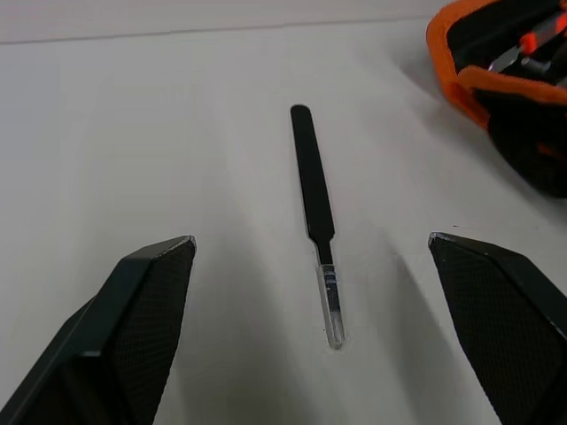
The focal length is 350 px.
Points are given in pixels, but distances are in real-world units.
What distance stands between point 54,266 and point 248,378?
7.0cm

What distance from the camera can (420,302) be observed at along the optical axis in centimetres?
11.1

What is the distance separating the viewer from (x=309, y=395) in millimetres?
94

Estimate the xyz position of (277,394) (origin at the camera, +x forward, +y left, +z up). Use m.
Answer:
(0.093, 0.001, -0.049)

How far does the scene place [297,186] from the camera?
13.8 centimetres

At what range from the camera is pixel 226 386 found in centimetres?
9.1

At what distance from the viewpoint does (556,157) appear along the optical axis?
0.464ft

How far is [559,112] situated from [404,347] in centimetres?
11.3

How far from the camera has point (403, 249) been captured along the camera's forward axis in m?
0.123

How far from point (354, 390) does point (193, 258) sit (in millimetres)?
60

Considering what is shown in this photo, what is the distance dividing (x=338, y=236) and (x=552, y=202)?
0.329 feet

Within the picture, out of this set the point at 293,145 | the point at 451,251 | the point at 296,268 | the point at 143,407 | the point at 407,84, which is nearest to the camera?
the point at 143,407

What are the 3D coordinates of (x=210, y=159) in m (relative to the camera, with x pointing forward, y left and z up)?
(0.142, 0.030, 0.021)

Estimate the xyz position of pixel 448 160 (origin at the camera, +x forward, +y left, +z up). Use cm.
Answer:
(15.7, -7.5, 2.3)

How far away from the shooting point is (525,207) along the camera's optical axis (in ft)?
0.473

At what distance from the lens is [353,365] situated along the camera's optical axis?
0.099 meters

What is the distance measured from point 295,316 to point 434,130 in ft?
0.387

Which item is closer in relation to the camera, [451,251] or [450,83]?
[451,251]

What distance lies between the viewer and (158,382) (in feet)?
0.238

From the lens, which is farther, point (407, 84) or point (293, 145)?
point (407, 84)

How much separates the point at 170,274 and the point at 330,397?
5.5 centimetres

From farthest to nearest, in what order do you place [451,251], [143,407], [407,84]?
[407,84] → [451,251] → [143,407]

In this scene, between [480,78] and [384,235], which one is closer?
[384,235]
